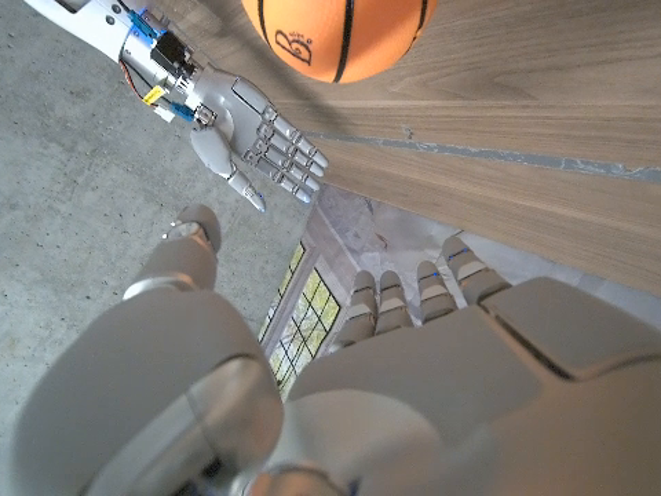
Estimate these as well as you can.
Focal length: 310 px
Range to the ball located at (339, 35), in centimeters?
I'd estimate 15.0cm.
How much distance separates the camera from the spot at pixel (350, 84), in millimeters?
The depth is 397mm.
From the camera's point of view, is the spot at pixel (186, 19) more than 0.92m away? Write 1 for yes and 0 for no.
0
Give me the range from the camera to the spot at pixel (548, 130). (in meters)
Maybe 0.266m.
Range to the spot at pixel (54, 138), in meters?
That's 0.695m.
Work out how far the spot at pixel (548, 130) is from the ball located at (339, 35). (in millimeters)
Around 222mm.
